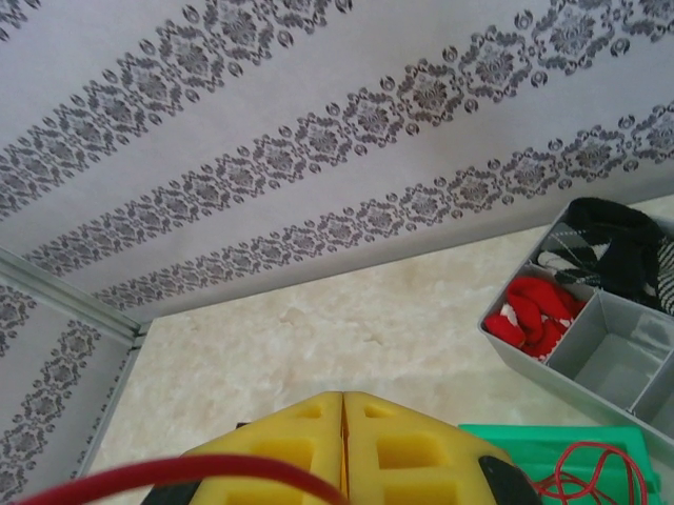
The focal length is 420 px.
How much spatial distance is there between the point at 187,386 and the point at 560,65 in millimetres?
638

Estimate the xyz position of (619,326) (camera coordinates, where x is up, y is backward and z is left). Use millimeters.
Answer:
(-59, -348, -240)

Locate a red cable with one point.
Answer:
(157,480)

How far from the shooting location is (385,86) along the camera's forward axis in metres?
0.382

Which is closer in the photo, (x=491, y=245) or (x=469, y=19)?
(x=469, y=19)

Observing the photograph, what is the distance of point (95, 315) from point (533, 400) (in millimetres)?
797

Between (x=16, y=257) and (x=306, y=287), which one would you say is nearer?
(x=306, y=287)

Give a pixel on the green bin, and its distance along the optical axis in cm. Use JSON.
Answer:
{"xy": [590, 437], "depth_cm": 27.5}

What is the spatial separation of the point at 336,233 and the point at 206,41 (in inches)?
10.81

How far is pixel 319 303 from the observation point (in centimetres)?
59.9

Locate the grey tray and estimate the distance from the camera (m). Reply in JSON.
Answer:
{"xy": [616, 363], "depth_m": 0.356}

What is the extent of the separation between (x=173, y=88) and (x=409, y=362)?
1.258 ft

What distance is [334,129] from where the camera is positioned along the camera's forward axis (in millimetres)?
428

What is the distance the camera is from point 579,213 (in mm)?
354

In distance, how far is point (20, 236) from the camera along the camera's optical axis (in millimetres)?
666

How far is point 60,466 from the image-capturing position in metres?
0.724

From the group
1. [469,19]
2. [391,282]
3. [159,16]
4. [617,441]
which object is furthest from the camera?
[391,282]

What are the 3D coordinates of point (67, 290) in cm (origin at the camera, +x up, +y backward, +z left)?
(-6.5, -78.0, 51.2)

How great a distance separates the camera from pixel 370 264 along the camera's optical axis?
0.592 meters

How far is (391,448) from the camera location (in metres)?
0.072
